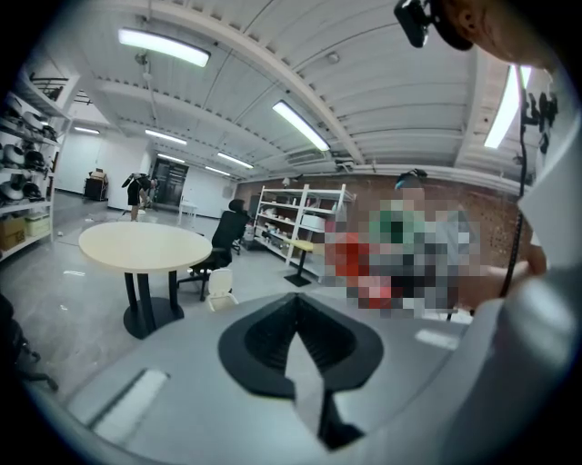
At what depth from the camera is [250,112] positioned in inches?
78.87

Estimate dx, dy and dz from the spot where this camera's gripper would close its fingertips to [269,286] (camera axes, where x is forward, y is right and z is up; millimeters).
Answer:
(1833, -328, -856)

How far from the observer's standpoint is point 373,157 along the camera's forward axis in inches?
99.21

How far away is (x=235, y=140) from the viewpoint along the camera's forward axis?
10.415 ft

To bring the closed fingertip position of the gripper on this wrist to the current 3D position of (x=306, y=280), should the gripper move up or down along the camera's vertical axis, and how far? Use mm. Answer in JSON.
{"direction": "down", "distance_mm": 963}

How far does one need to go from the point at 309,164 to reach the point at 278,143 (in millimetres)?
916

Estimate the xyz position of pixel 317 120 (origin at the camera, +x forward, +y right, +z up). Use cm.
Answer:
(194.0, 44.7, 176.7)

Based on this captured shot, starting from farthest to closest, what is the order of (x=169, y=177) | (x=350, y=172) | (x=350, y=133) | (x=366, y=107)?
1. (x=169, y=177)
2. (x=350, y=172)
3. (x=350, y=133)
4. (x=366, y=107)

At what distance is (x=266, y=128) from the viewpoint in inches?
97.77

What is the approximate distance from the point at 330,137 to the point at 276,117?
106.7 centimetres

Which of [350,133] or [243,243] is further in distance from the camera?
[243,243]

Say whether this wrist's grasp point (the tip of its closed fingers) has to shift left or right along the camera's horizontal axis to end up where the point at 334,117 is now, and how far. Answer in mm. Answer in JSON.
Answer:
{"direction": "right", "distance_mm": 637}

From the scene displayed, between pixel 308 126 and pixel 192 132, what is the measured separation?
3361 millimetres

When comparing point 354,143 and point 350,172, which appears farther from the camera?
point 350,172

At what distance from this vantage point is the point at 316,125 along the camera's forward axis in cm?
208.1

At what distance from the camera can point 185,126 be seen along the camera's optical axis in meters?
2.526

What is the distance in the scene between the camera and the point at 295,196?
392.8cm

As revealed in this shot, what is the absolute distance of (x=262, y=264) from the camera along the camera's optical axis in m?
2.744

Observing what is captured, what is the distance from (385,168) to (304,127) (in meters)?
1.642

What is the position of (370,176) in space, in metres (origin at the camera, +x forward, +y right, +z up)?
(2.621, 1.707, 1.062)

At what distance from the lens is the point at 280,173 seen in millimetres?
4974

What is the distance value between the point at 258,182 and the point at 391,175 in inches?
193.49

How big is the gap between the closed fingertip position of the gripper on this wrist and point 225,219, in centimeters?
180.9

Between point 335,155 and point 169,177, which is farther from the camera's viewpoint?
point 169,177

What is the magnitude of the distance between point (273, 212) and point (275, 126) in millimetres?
2461

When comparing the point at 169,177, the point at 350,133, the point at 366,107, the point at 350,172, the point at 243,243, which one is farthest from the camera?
the point at 169,177

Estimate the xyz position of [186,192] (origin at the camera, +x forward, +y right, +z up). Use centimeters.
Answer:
(488.3, -436.3, 138.6)
